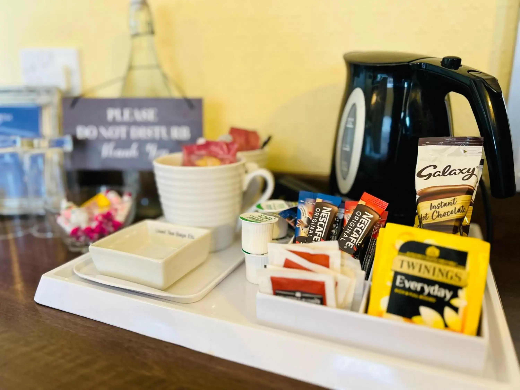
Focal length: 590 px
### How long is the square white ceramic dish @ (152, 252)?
10.6 cm

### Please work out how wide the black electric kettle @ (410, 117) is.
16.0 cm

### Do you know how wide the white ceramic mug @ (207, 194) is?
11.0 cm

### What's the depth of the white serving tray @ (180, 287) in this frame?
51.7 cm

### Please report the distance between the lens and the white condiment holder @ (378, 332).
42.9 cm

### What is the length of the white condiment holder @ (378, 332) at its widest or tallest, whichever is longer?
17.0 cm

